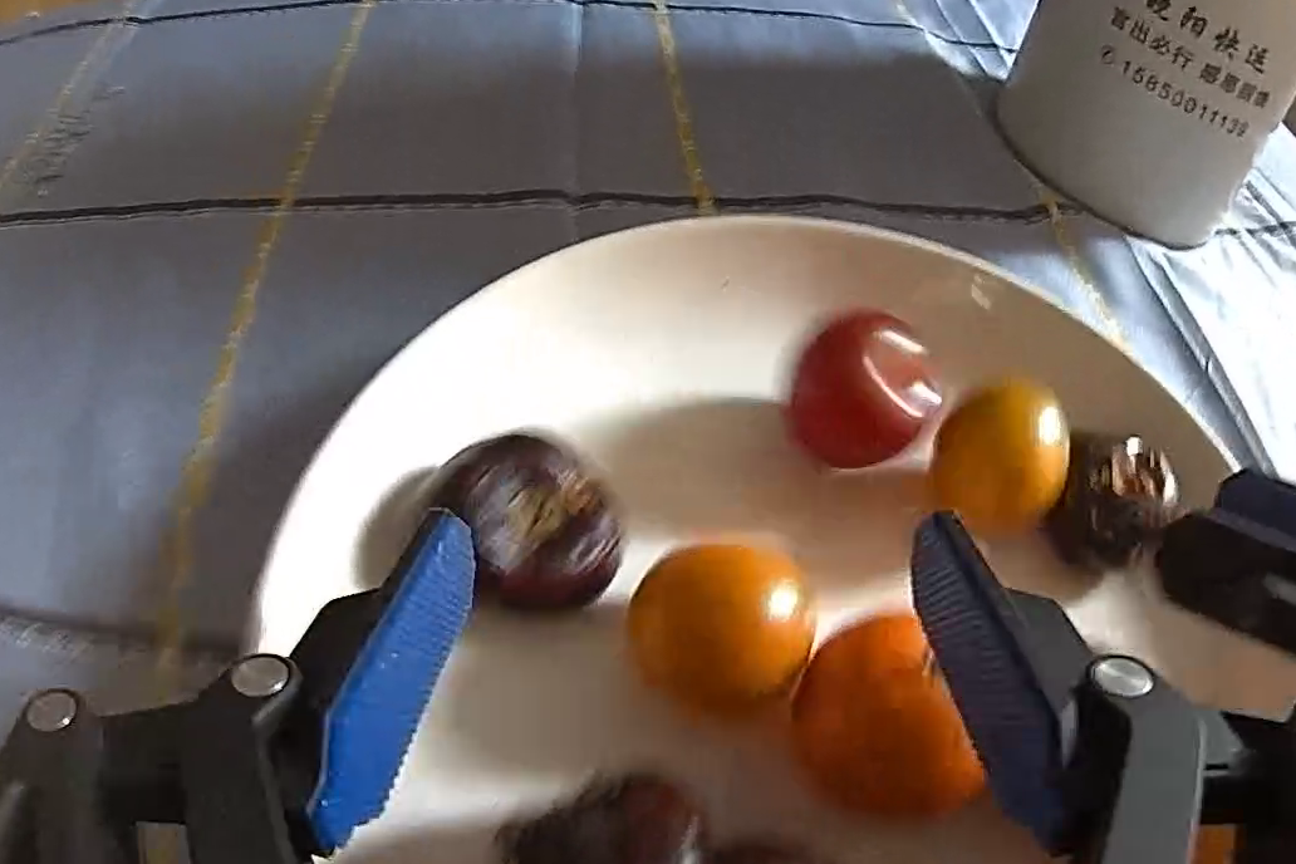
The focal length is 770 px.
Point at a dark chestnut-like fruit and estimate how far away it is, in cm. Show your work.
Location: (536, 516)
Opposite edges: (485, 441), (580, 606)
Span in the image = sqrt((580 - 485)^2 + (606 - 441)^2) = 190 px
Physical span: about 4.1 cm
Distance = focal length * physical span / span in the image = 770 * 4.1 / 190 = 16.6 cm
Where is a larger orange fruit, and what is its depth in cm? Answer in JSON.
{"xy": [877, 713], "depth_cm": 12.4}
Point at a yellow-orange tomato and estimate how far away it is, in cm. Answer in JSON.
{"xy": [721, 617], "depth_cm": 13.5}
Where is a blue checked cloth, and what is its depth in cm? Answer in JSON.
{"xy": [197, 205], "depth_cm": 24.5}
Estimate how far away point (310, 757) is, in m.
0.061
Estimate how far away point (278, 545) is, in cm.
13.1
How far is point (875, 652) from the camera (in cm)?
13.2
